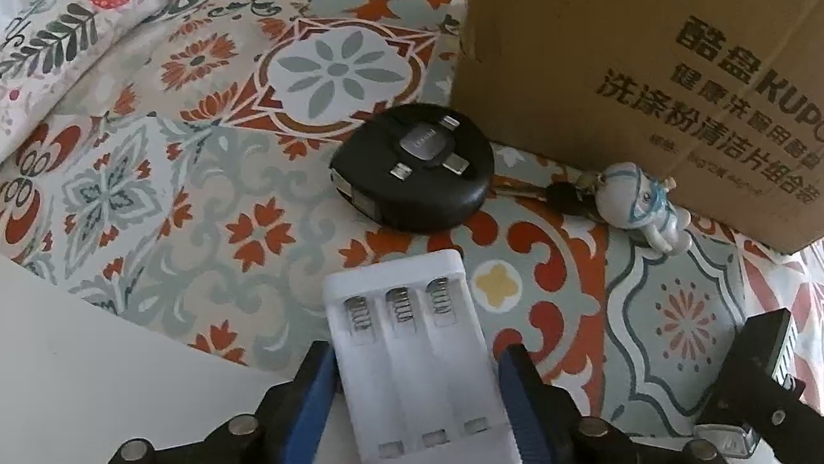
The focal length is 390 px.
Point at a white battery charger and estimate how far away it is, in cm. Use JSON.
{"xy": [430, 426], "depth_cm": 11.0}
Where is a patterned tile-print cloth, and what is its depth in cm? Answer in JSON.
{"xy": [173, 197], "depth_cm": 14.7}
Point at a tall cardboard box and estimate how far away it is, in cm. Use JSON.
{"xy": [660, 16], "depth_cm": 8.6}
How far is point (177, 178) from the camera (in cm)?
15.1
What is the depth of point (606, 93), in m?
0.123
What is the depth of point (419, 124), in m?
0.138
